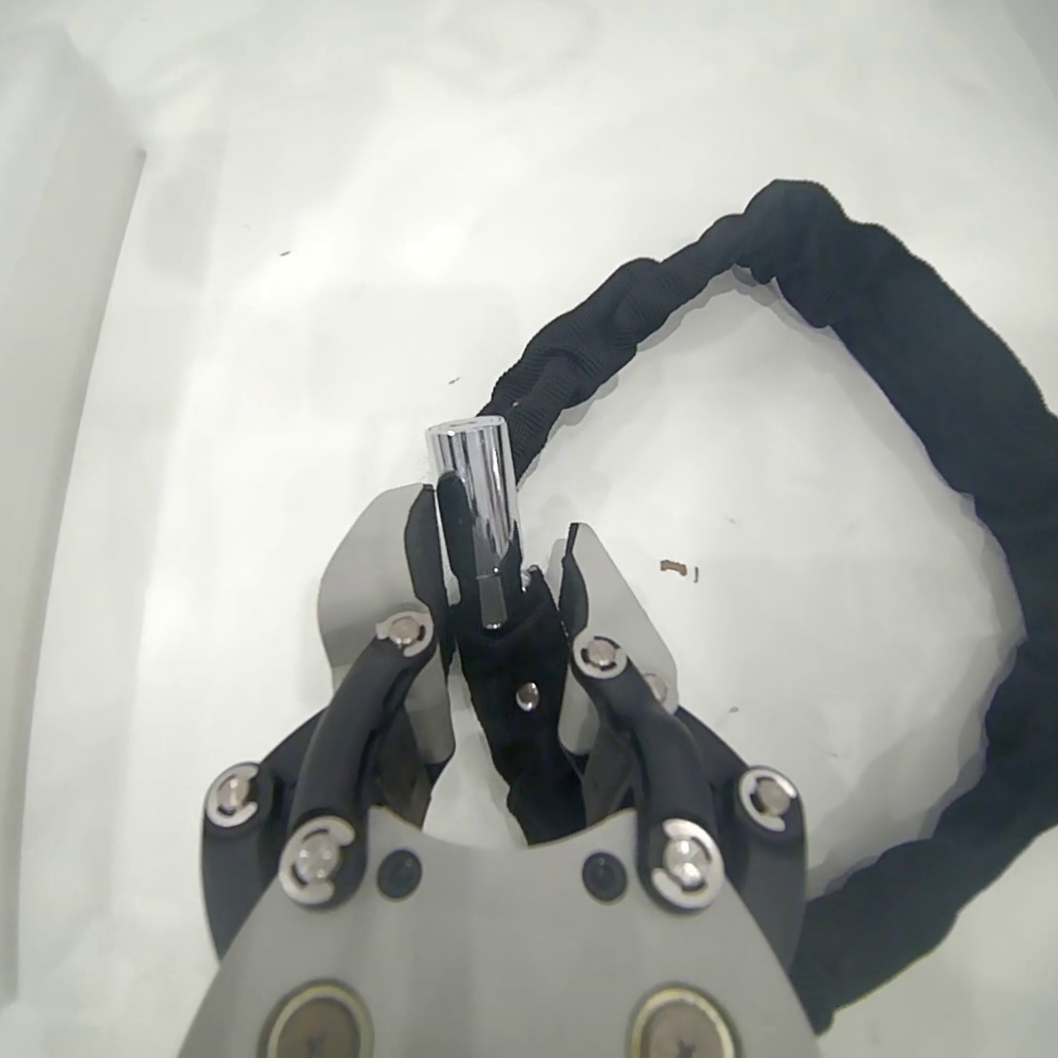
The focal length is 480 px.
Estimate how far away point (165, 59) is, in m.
0.185
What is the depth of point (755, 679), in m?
0.134
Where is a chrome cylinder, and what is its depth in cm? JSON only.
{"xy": [470, 453], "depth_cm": 11.1}
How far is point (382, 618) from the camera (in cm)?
8.8
